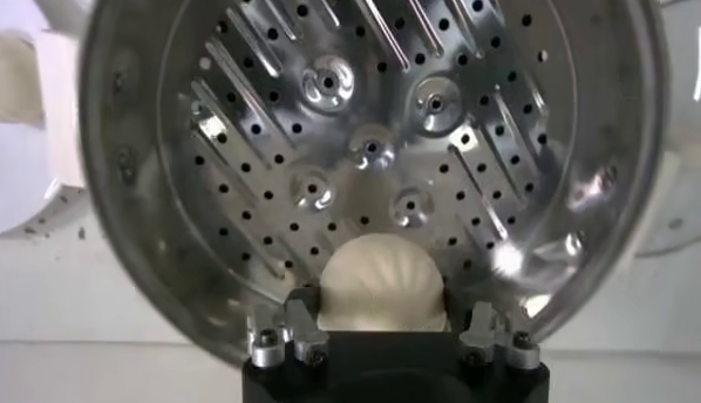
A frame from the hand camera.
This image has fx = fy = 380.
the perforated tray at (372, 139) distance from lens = 25.5 cm
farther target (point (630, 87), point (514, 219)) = Point (514, 219)
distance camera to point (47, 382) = 46.4 cm
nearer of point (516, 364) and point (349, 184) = Point (516, 364)
